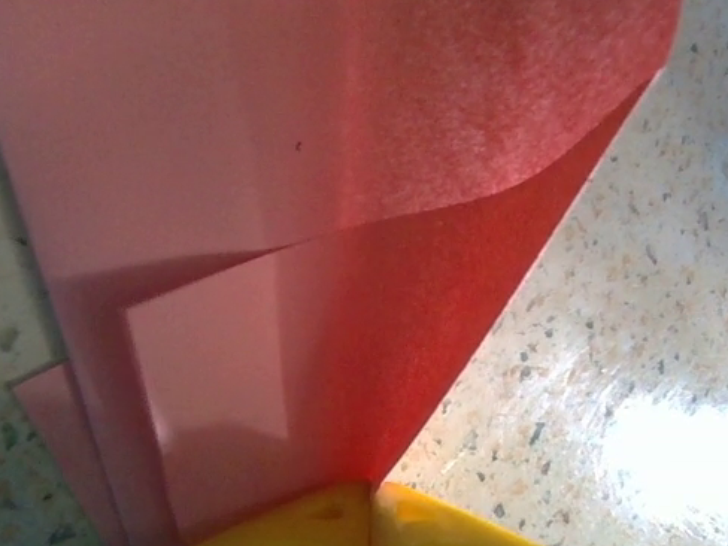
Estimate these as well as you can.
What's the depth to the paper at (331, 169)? The camera is 9.6 cm from the paper at (331, 169).
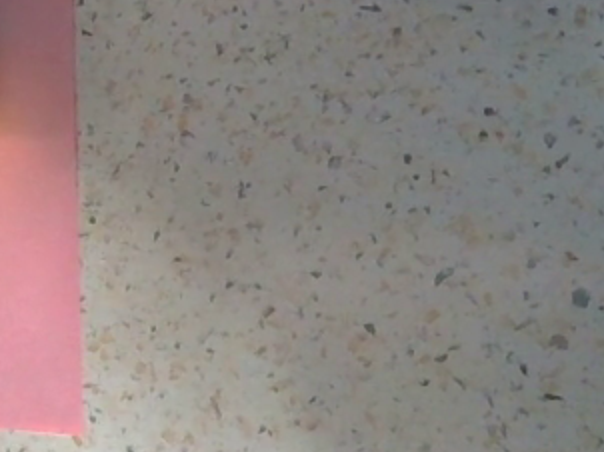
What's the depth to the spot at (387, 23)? The camera is 18.7 cm from the spot at (387, 23).
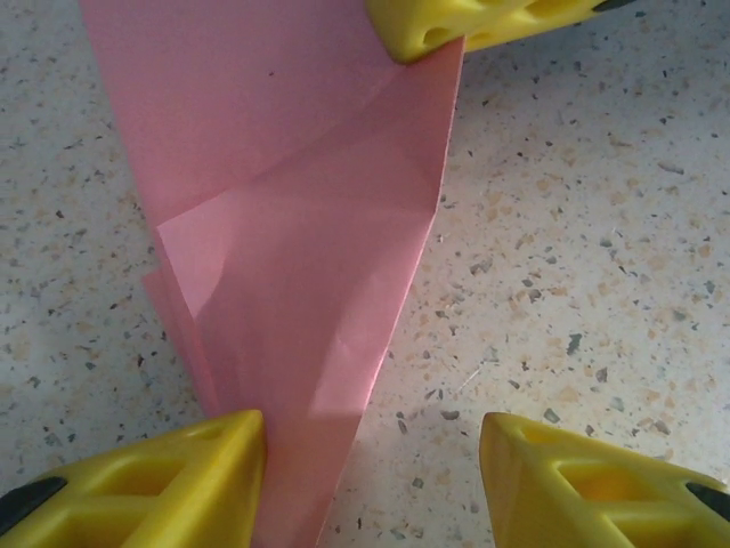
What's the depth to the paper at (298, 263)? The camera is 12.1 cm from the paper at (298, 263).
